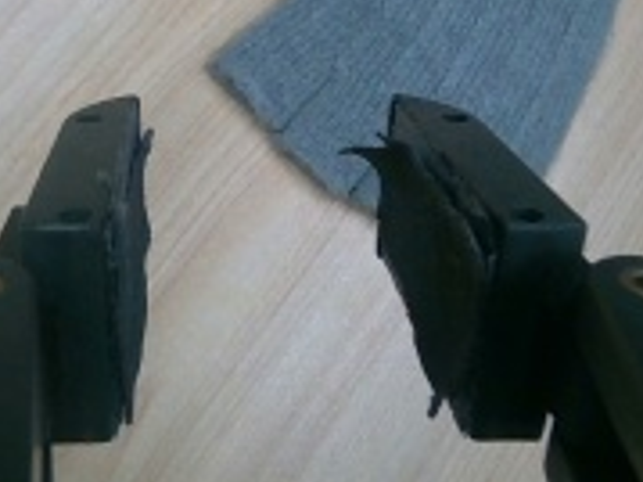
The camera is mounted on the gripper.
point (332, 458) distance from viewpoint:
7.8 inches.
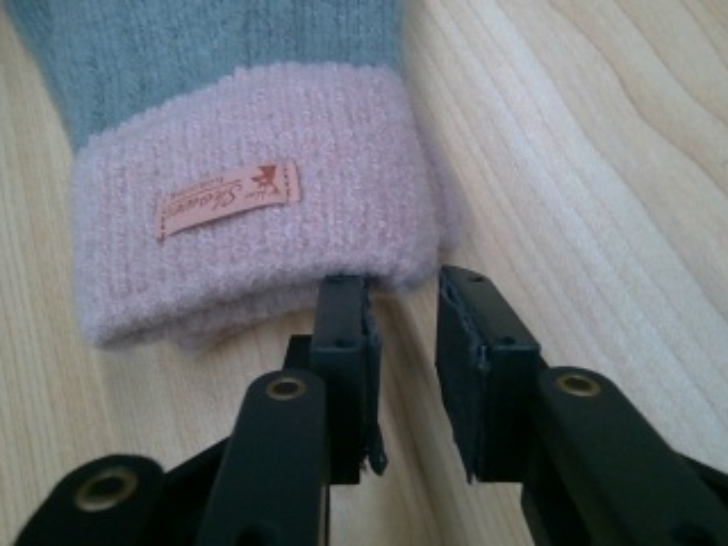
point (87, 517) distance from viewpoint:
2.0 inches.
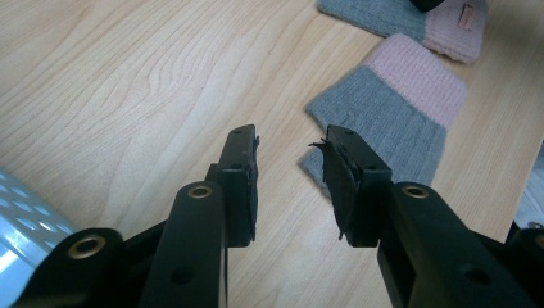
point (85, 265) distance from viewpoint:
2.1 inches.
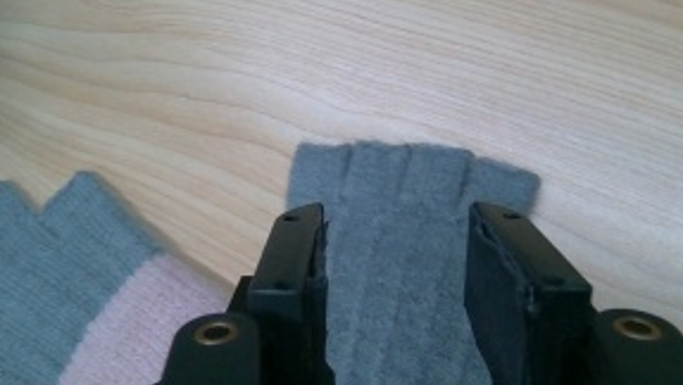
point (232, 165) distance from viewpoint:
8.6 inches.
